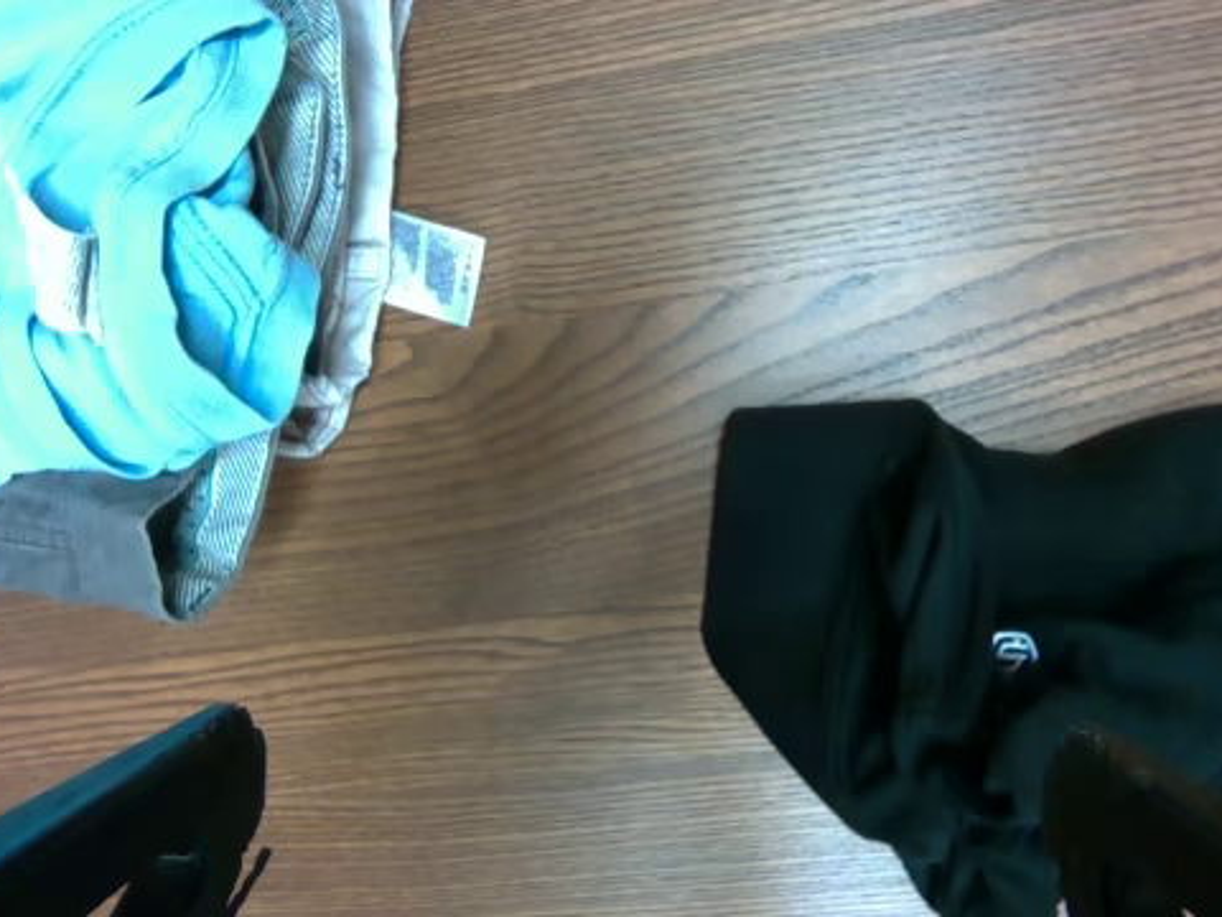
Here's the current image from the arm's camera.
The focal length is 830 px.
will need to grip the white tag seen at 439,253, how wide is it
~3.4cm
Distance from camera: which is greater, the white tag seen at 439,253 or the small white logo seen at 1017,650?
the white tag
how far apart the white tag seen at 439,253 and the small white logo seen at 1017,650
~25.7cm
